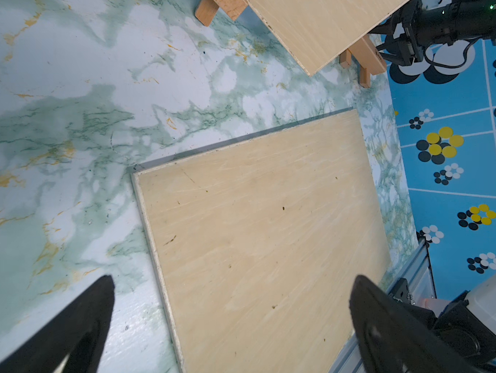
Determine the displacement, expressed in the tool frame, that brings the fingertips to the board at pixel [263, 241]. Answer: Go 41 millimeters to the right, 123 millimeters down and 142 millimeters forward.
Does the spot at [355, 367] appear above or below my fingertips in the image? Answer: In the image, the spot at [355, 367] is below the fingertips.
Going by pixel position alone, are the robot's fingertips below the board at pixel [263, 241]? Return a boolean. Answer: True.
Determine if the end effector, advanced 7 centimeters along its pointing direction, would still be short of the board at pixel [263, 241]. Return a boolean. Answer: True
